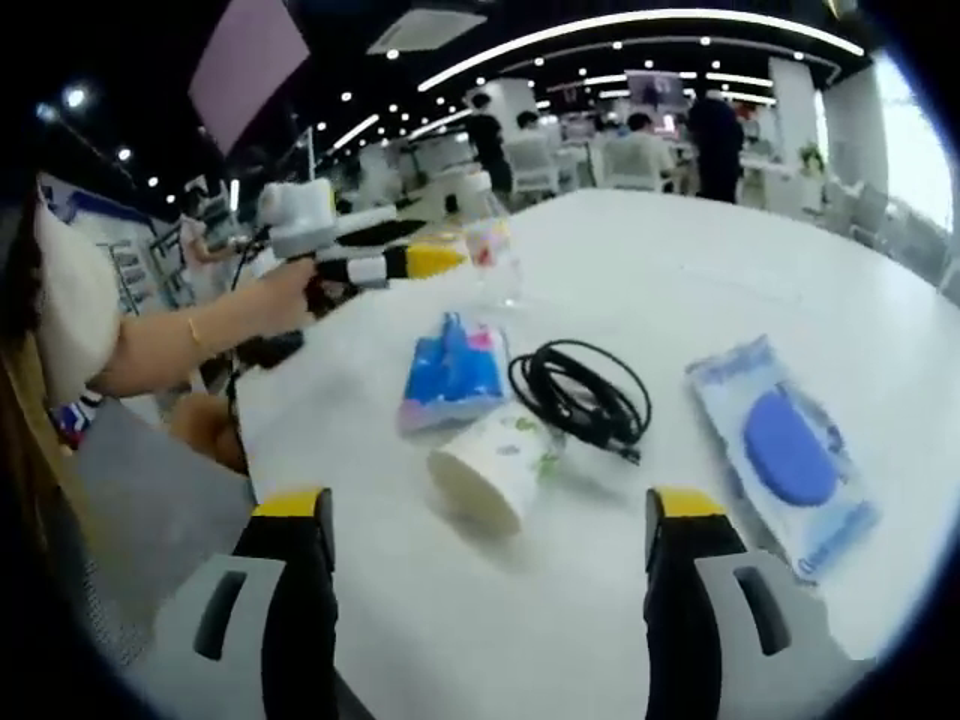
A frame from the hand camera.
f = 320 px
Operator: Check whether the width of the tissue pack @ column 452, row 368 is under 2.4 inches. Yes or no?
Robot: no
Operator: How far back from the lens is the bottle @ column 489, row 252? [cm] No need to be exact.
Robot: Close to 36 centimeters.
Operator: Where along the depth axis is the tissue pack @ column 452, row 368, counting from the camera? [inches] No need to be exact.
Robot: I'd estimate 11 inches.
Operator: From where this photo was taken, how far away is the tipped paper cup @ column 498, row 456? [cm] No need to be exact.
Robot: Roughly 16 centimeters.
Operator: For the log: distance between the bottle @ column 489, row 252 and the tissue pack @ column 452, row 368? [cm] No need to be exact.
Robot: They're about 16 centimeters apart.
